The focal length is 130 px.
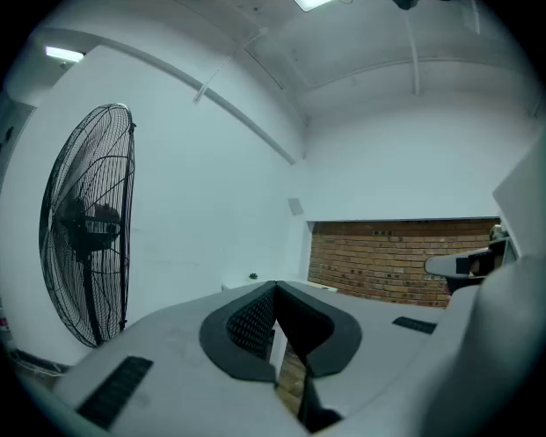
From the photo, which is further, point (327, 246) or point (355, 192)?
point (327, 246)

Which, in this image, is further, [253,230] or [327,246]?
[327,246]

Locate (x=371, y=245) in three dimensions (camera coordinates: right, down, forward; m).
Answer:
(0.961, 0.267, 1.114)

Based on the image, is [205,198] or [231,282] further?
[231,282]

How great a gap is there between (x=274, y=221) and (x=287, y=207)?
266 millimetres

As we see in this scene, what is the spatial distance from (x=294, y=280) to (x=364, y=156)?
4.922 feet

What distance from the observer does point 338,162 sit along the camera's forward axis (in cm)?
136.4

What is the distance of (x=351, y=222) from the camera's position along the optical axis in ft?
4.257

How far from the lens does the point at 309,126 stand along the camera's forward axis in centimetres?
175.1

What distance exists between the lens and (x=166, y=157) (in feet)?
1.963

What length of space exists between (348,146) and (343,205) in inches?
28.81

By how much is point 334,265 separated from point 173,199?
1516 millimetres

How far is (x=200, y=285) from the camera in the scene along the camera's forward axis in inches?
29.02

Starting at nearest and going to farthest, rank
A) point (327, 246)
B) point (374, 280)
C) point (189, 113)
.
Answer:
point (189, 113) < point (374, 280) < point (327, 246)

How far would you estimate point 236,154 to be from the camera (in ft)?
3.202

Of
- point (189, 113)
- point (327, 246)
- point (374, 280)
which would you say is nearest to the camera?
point (189, 113)

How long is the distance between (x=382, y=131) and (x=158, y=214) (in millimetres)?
2142

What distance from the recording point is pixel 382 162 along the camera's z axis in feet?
3.481

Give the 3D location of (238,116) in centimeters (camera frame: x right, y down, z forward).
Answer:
(-29.5, -88.5, 96.2)

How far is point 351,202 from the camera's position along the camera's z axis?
120.0 cm

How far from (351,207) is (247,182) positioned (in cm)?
100.3

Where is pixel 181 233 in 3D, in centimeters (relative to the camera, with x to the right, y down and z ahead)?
(-52.9, 8.7, 67.7)

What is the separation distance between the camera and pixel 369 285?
1.025m
